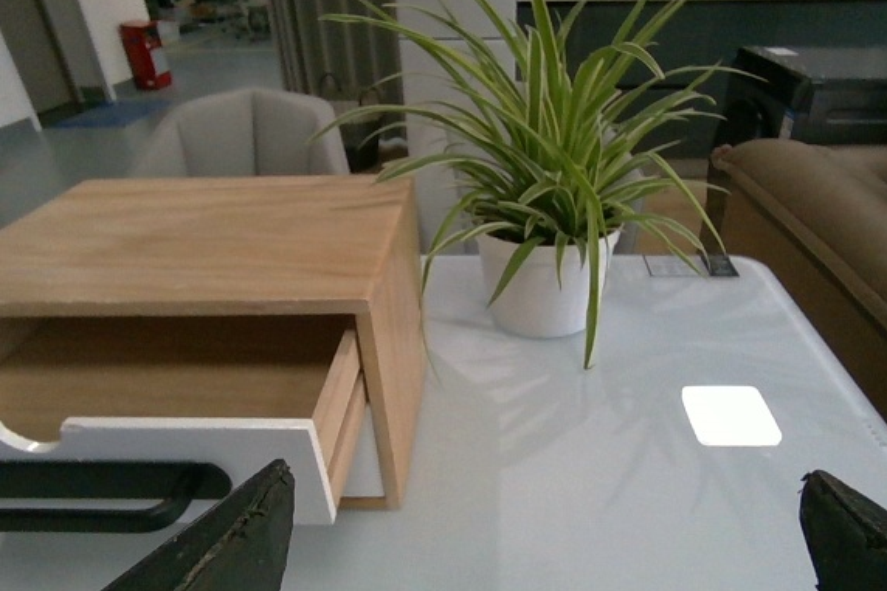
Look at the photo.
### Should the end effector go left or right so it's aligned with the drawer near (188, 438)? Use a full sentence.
The drawer near (188, 438) lies to the gripper's left.

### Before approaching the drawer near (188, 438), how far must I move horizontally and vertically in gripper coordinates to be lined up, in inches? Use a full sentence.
To center the drawer near (188, 438) on the tool axis, the gripper moves 7in left and 5in down.

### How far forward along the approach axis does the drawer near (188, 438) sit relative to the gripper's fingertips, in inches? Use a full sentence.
Ignoring sideways offset, the drawer near (188, 438) is ahead of the fingertips along the approach axis by 7in.

